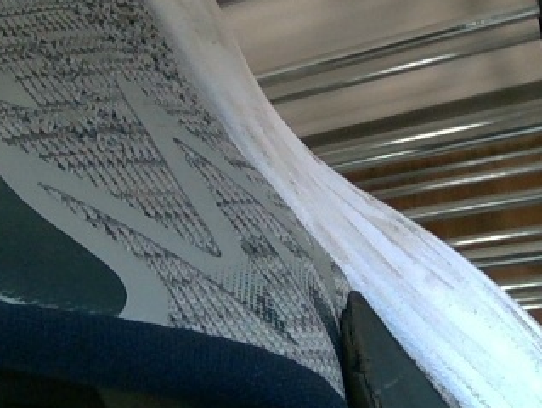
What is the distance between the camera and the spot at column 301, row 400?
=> 7.1 cm
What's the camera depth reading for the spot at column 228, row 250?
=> 8.3 cm
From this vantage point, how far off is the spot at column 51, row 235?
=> 7.8 cm
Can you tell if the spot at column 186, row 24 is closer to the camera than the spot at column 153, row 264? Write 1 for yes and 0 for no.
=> 0
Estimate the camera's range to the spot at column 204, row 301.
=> 7.5 cm
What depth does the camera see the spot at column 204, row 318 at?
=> 7.3 cm
